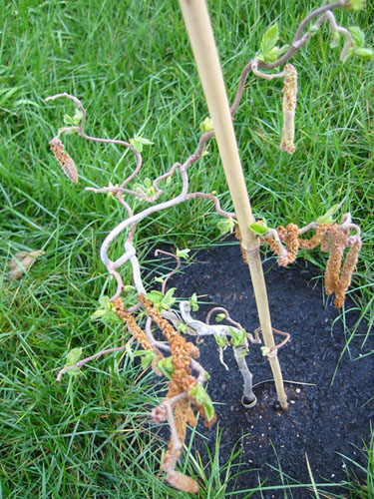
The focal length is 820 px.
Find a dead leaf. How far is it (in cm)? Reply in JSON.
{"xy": [22, 262], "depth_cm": 95.1}
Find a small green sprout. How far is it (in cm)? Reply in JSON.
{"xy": [270, 45], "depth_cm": 54.2}
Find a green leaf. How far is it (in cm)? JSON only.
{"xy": [203, 399], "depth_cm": 50.4}
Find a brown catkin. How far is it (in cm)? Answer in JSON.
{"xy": [347, 272], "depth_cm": 58.3}
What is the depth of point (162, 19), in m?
1.110
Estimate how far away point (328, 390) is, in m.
0.795
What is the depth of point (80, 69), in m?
1.103
